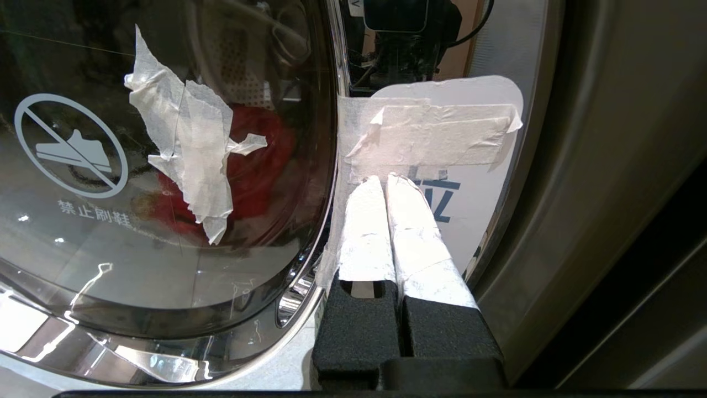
Point (655, 369) is how far from the camera? Answer in cm.
The depth is 16.1 centimetres.

What distance is the white taped pull label at (442, 143) from the camera at? Answer in cm.
It's roughly 13.0 centimetres from the lens.

What's the range from the camera to point (83, 302)? Answer in cm.
Roughly 26.7 centimetres from the viewpoint.

Please tell me the depth of point (69, 355) as seen from the camera. Answer in cm.
24.9 centimetres, roughly.

How far are point (655, 369) and the white taped pull label at (442, 143) from each other? Answer in cm.
14.6 centimetres

Please tell me the depth of point (436, 114) as seen from the camera. Answer in cm.
12.5 centimetres or so.

